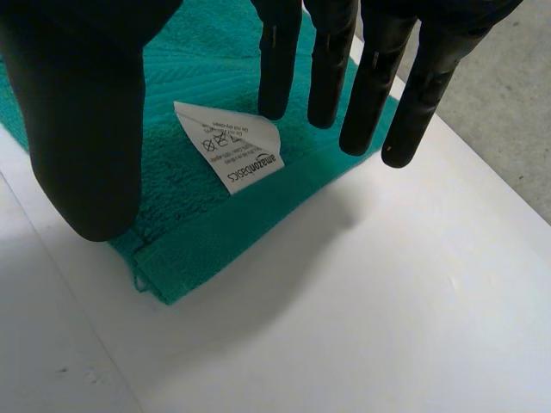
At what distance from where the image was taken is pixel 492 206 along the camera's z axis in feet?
1.255

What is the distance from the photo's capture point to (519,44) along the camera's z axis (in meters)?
0.435

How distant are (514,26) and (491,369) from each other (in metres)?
0.452

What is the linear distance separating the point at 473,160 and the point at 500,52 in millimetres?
147

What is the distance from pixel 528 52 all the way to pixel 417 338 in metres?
0.457

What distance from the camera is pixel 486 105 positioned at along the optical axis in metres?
0.473

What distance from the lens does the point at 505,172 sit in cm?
48.1

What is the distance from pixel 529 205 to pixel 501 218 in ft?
0.497

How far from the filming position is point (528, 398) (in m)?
0.180

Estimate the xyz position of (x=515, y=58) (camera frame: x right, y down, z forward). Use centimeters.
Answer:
(31.9, -19.1, 44.2)

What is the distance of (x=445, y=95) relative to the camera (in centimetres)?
50.1

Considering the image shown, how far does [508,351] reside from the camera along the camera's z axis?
19.5 centimetres

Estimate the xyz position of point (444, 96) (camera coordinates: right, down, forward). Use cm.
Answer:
(25.7, -15.9, 50.2)

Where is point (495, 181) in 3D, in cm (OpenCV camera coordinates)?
(30.2, -2.9, 45.5)

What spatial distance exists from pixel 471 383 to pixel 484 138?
1.393ft

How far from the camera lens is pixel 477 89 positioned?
1.557 ft

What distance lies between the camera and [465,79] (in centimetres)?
48.1

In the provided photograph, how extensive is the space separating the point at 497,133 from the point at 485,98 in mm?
52
